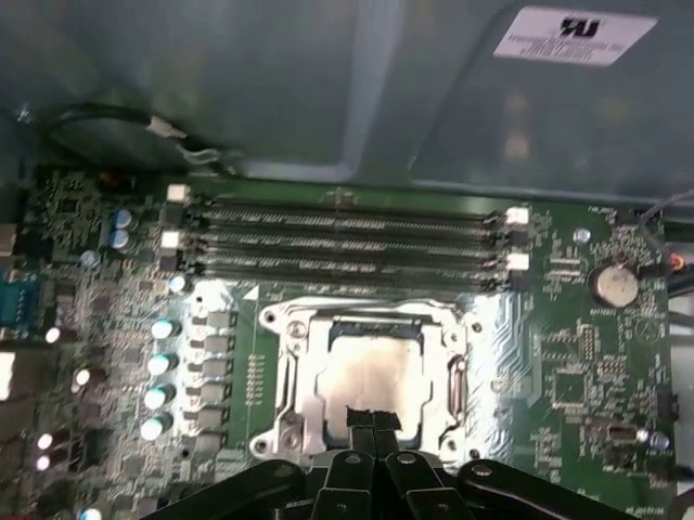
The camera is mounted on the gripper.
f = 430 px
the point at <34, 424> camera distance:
182 mm
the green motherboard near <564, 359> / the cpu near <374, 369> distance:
92 mm
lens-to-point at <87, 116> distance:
141 mm
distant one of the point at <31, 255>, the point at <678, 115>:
The point at <31, 255>
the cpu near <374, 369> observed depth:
187 mm
